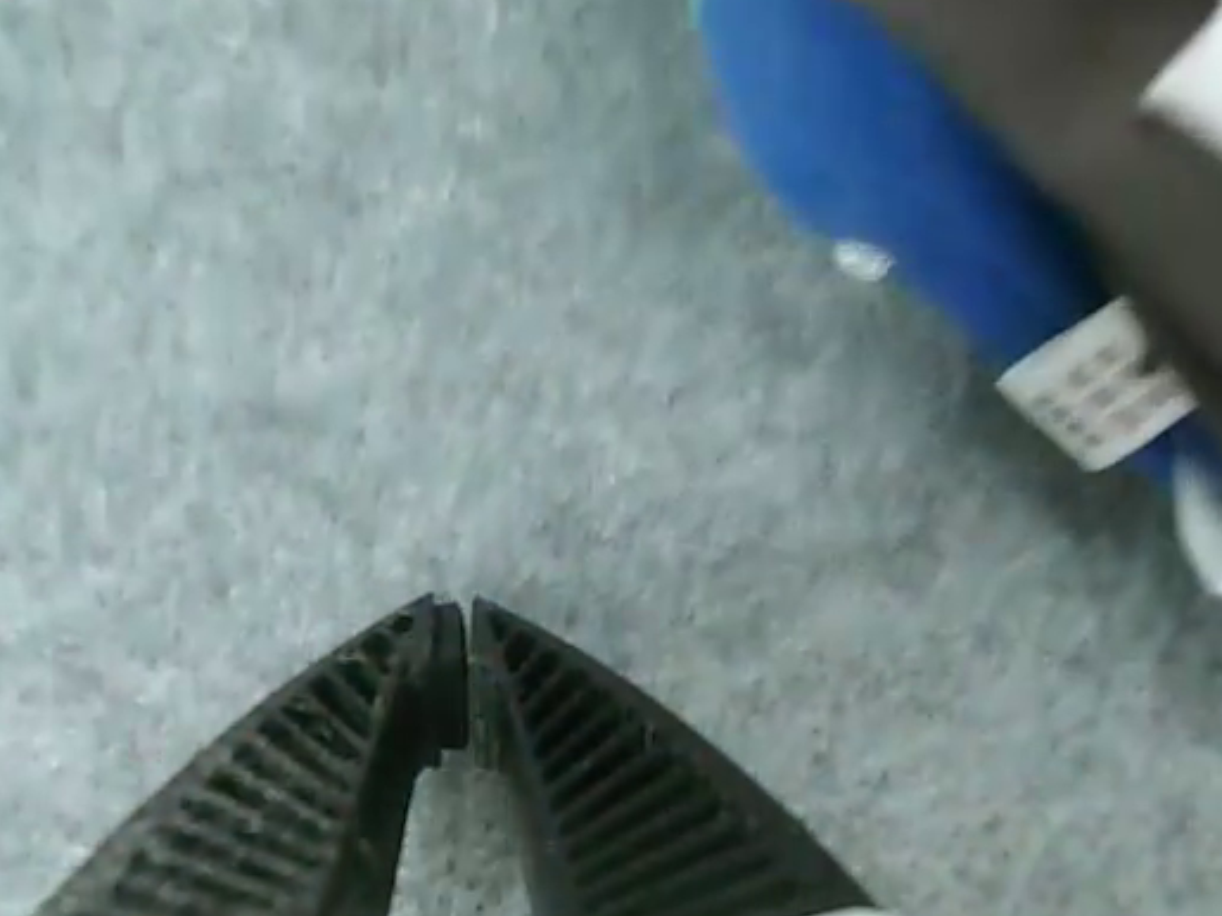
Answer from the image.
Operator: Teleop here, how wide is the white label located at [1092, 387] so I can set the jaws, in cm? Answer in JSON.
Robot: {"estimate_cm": 1.2}
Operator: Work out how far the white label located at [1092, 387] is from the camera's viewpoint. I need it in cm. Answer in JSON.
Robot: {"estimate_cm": 10.0}
